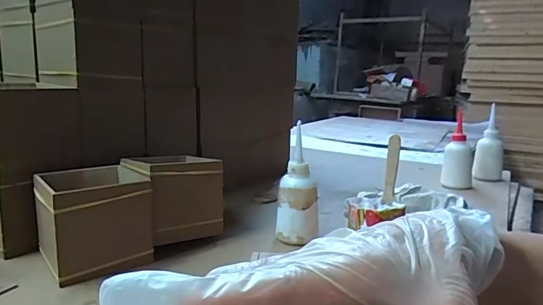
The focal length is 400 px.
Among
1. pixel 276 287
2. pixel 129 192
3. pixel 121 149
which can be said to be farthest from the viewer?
pixel 121 149

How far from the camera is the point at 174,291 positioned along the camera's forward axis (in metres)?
0.15

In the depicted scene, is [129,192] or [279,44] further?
[279,44]

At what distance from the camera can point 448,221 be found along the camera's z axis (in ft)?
0.72

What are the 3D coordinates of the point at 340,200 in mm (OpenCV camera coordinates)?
(133, 93, 783)

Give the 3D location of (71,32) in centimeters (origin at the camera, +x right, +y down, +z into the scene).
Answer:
(-26.6, -15.9, 53.6)

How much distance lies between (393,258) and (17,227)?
501 mm

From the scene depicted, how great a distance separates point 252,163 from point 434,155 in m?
1.01

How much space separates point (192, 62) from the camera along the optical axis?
913 mm

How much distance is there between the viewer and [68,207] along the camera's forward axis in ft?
1.44

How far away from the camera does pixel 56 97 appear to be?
20.38 inches

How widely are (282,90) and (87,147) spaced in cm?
66.6

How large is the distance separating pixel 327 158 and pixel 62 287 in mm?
825

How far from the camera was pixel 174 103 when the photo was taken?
0.68 metres

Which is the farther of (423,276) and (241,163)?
(241,163)

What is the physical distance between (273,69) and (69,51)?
55.9 cm

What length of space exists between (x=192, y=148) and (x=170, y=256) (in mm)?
275

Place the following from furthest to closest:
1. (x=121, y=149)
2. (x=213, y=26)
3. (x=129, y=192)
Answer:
1. (x=213, y=26)
2. (x=121, y=149)
3. (x=129, y=192)

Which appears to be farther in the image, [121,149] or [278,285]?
[121,149]

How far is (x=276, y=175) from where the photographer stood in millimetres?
1018

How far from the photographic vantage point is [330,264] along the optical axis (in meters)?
0.18

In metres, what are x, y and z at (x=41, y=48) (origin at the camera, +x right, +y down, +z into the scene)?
(-0.335, -0.151, 0.586)

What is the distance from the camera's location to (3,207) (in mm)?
497
